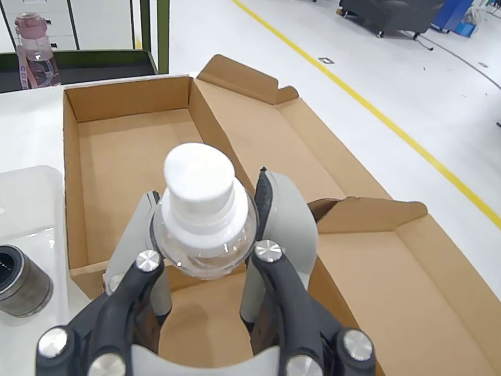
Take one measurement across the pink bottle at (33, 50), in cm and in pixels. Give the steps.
Physical span ≈ 9.6 cm
Edges: (17, 53), (51, 47)
Span in pixels = √((51 - 17)² + (53 - 47)²) = 35 px
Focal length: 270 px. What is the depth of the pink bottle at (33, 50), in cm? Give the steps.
Distance = focal length × physical span / span in pixels = 270 × 9.6 / 35 = 74.1 cm
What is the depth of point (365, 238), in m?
0.334
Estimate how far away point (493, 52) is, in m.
3.211
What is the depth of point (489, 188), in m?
1.449
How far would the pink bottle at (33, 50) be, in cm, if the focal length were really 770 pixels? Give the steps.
Distance = focal length × physical span / span in pixels = 770 × 9.6 / 35 = 211.2 cm
